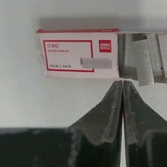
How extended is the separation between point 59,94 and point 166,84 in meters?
0.094

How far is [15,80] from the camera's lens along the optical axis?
0.785 feet

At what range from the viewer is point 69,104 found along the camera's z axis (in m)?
0.231

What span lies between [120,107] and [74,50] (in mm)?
104

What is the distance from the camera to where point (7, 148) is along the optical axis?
0.036 meters

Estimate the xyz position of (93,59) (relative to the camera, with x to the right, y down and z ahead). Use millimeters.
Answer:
(8, -19, 194)

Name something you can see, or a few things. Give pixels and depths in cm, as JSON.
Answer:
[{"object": "red-and-white labelled box", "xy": [78, 54], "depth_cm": 19.7}]

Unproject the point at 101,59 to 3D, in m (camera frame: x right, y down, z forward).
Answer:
(0.014, -0.018, 0.192)

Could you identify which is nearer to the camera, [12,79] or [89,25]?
[89,25]

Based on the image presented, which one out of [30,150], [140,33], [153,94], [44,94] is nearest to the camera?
[30,150]

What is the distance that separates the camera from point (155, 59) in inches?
7.28

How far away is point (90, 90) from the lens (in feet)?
0.716

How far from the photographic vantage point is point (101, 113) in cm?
9.5

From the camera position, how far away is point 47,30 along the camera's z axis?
0.209 metres

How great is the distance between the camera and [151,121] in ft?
0.277

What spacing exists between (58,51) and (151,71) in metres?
0.075

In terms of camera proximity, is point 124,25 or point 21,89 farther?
point 21,89

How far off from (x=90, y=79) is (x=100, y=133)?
140 mm
